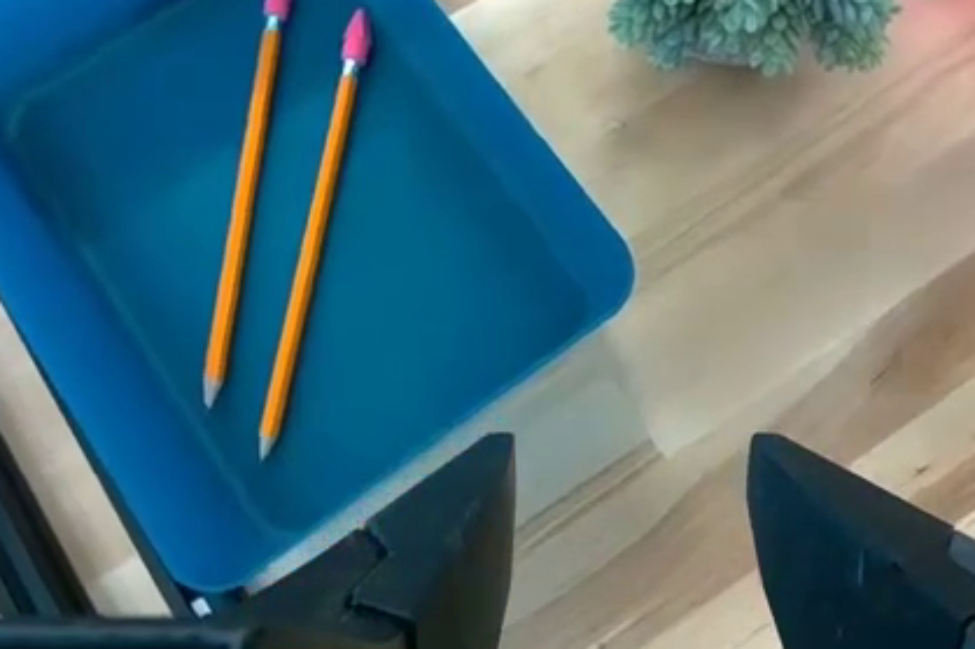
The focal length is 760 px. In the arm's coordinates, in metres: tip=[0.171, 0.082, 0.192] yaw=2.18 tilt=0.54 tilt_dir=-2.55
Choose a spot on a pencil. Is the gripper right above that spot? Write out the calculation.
Pencil: at (355, 38)
Spot straight below the gripper: (598, 483)
Gap right in the image ≈ -0.106 m
Gap up in the image ≈ 0.194 m
Image right, in the arm's axes = (cos(yaw), sin(yaw)) = (cos(2.18), sin(2.18)) = (-0.572, 0.820)
Image up, in the arm's axes = (-sin(yaw), cos(yaw)) = (-0.820, -0.572)
Move = gap right * image right + gap up * image up = -0.106 * (-0.572, 0.820) + 0.194 * (-0.820, -0.572) = (-0.098, -0.198) m
Target = tip + move = (0.171, 0.082) + (-0.098, -0.198) = (0.073, -0.116) m
Length of the move = sqrt((-0.098)^2 + (-0.198)^2) = 0.221 m
Lined up (within 0.02 m)? 0.221 >= 0.02, so no
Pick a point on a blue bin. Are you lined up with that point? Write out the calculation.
Blue bin: at (54, 64)
Spot straight below the gripper: (598, 483)
Gap right in the image ≈ -0.240 m
Gap up in the image ≈ 0.185 m
Image right, in the arm's axes = (cos(yaw), sin(yaw)) = (cos(2.18), sin(2.18)) = (-0.572, 0.820)
Image up, in the arm's axes = (-sin(yaw), cos(yaw)) = (-0.820, -0.572)
Move = gap right * image right + gap up * image up = -0.240 * (-0.572, 0.820) + 0.185 * (-0.820, -0.572) = (-0.014, -0.303) m
Target = tip + move = (0.171, 0.082) + (-0.014, -0.303) = (0.157, -0.221) m
Length of the move = sqrt((-0.014)^2 + (-0.303)^2) = 0.303 m
Lined up (within 0.02 m)? 0.303 >= 0.02, so no
